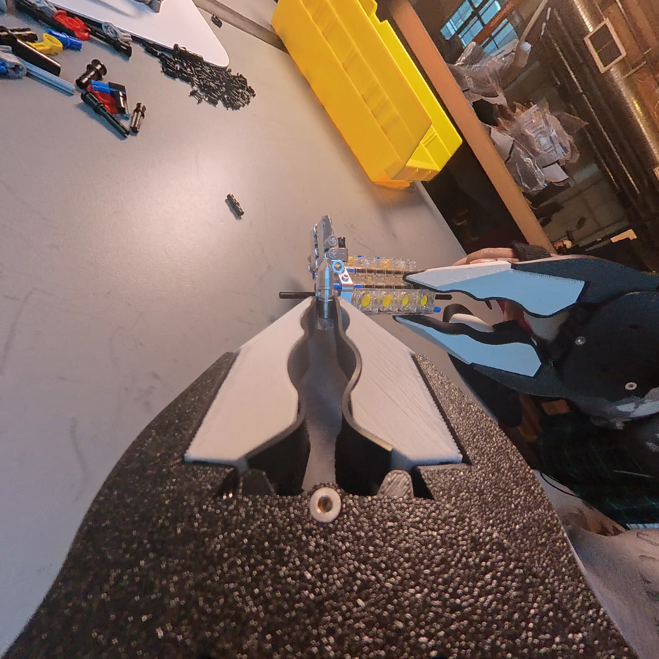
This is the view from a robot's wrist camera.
The depth at the grey table located at (x=124, y=250) is 14.0 centimetres.
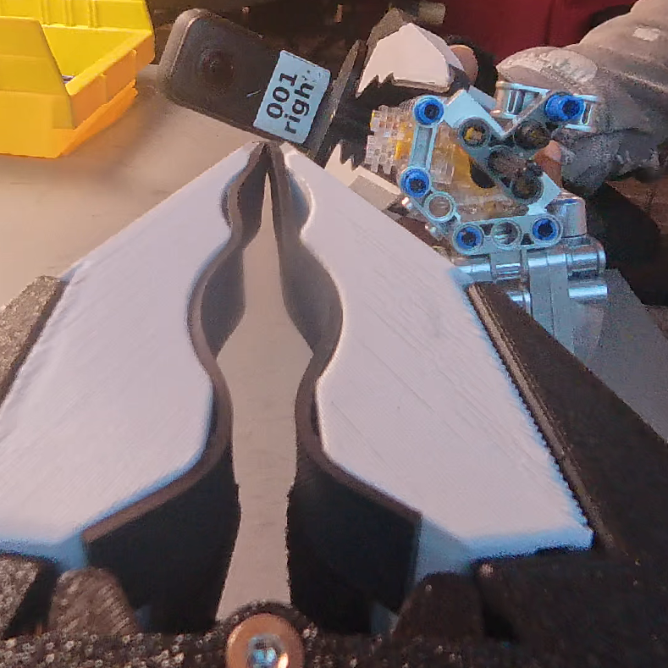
The depth at the spot at (x=499, y=352) is 8.9 centimetres.
